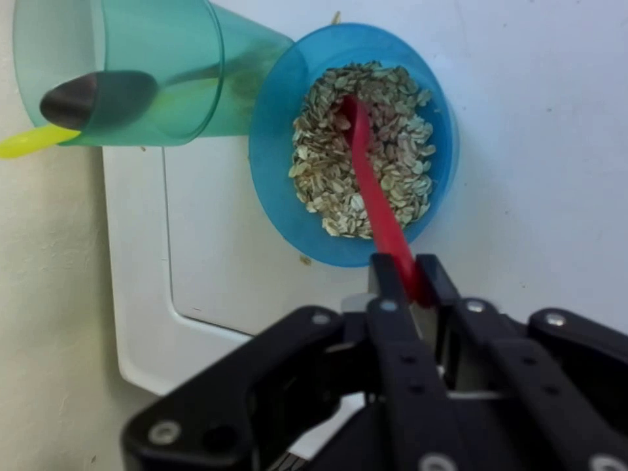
I wonder if point column 331, row 259 is further away from the camera than point column 114, row 231. (Y/N)
N
I wonder if point column 233, row 380 is further away from the camera than point column 350, row 275. (Y/N)
N
I wonder if point column 137, row 21 is further away from the camera than point column 34, row 409. (Y/N)
N
How far away does point column 224, row 287 sit from the point where this was shot in metres?
0.377 metres
From point column 350, row 275, how far is point column 224, row 287 in metres?
0.119 metres
Judging from the image, how far is point column 233, row 380 from point column 114, row 231 in metres?
0.399 metres
